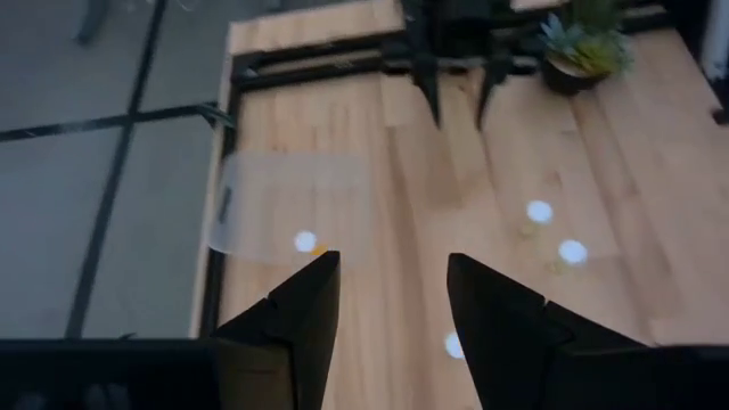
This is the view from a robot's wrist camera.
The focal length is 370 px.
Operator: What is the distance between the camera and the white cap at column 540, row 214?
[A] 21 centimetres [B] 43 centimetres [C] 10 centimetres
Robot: [B] 43 centimetres
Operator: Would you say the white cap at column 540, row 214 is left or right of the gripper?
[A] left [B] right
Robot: [B] right
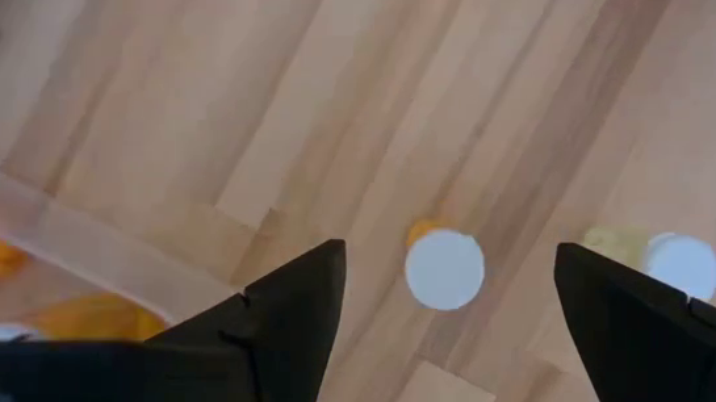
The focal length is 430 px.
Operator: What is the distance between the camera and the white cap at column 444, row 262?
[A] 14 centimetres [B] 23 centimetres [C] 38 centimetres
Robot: [A] 14 centimetres
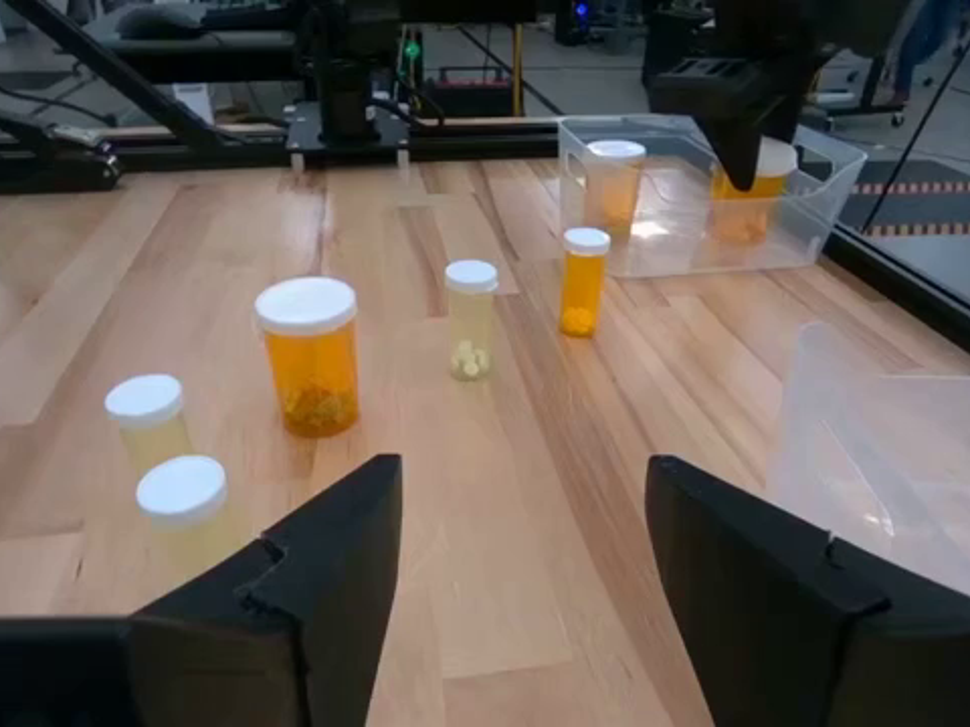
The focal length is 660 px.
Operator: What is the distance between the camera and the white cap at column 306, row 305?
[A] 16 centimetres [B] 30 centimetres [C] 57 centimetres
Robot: [B] 30 centimetres
